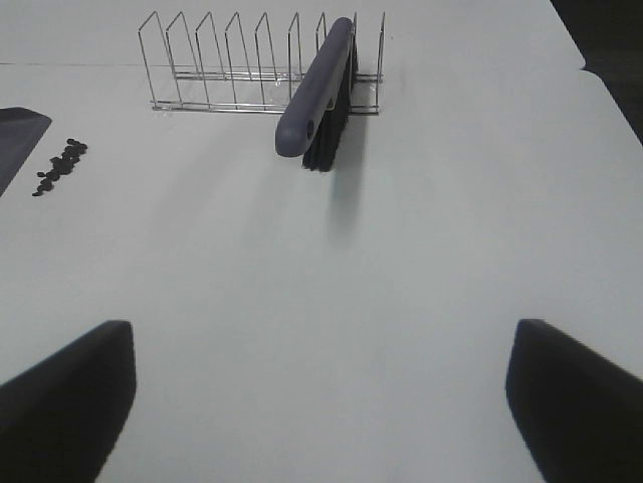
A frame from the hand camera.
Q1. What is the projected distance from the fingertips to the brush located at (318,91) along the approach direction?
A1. Around 36.9 cm

